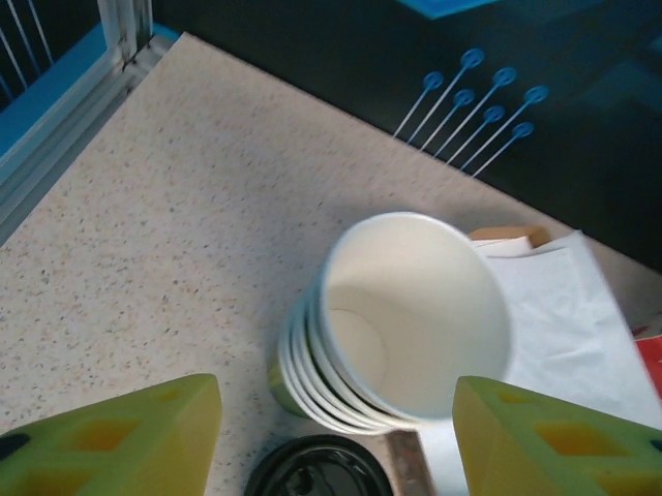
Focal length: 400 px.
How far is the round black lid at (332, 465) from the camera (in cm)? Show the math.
Physical size ≈ 7.6 cm
Edge pixels: (259, 465), (380, 465)
Size in the image = 380 − 259 = 121 px
Depth = focal length × physical size ÷ size in the image = 400 × 7.6 ÷ 121 = 25.1 cm
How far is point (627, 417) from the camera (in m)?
0.34
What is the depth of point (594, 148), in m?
0.42
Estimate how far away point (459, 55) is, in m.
0.38
